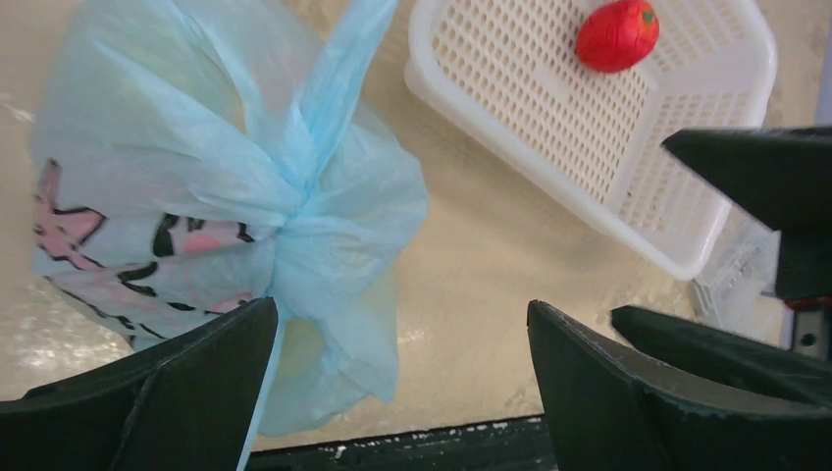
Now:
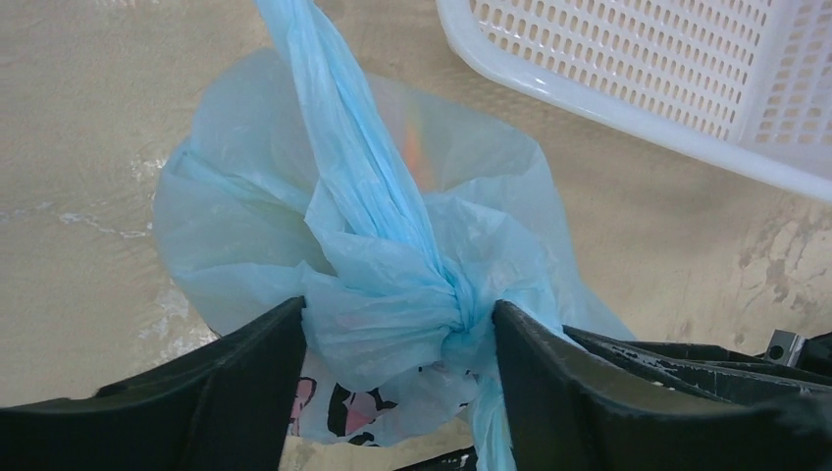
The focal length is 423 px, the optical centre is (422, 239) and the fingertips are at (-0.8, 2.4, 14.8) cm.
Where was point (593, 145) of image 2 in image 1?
[498, 193]
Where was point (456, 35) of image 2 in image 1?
[417, 56]
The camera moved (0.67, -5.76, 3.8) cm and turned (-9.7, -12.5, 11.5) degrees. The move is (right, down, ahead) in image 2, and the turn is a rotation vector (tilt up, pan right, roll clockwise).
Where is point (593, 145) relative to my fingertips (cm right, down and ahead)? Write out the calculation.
In image 1: (498, 193)
Lens distortion: small
Corrected for the turn = (498, 193) rotated by (9.7, 12.5, -11.5) degrees = (584, 87)
Parallax in y = 87 − 145 = -58 px
Pixels from centre = 87 − 239 = -152 px
Depth = (focal length × move down − pixels from centre × move ahead) ÷ parallax = (423 × (-5.76) − (-152) × 3.8) ÷ (-58) = (-2436.48 − (-577.6)) ÷ (-58) = -1858.88 ÷ (-58) = 32.0 cm
Right of the camera = (x − centre x) × depth ÷ focal length = (593 − 422) × 32.0 ÷ 423 = 12.9 cm
Down from the camera = (y − centre y) × depth ÷ focal length = (145 − 239) × 32.0 ÷ 423 = -7.1 cm
Offset = (right, down, depth) − fingertips = (12.9, -7.1, 32.0) − (-0.8, 2.4, 14.8) = (13.7, -9.5, 17.2) cm
Would closing now pinch that exact spot? no
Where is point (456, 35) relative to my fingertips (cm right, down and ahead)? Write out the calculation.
In image 1: (417, 56)
Lens distortion: small
Corrected for the turn = (417, 56) rotated by (9.7, 12.5, -11.5) degrees = (465, -44)
Parallax in y = -44 − 35 = -79 px
Pixels from centre = -44 − 239 = -283 px
Depth = (focal length × move down − pixels from centre × move ahead) ÷ parallax = (423 × (-5.76) − (-283) × 3.8) ÷ (-79) = (-2436.48 − (-1075.4)) ÷ (-79) = -1361.08 ÷ (-79) = 17.2 cm
Right of the camera = (x − centre x) × depth ÷ focal length = (456 − 422) × 17.2 ÷ 423 = 1.4 cm
Down from the camera = (y − centre y) × depth ÷ focal length = (35 − 239) × 17.2 ÷ 423 = -8.3 cm
Offset = (right, down, depth) − fingertips = (1.4, -8.3, 17.2) − (-0.8, 2.4, 14.8) = (2.2, -10.7, 2.4) cm
Would closing now pinch that exact spot? no
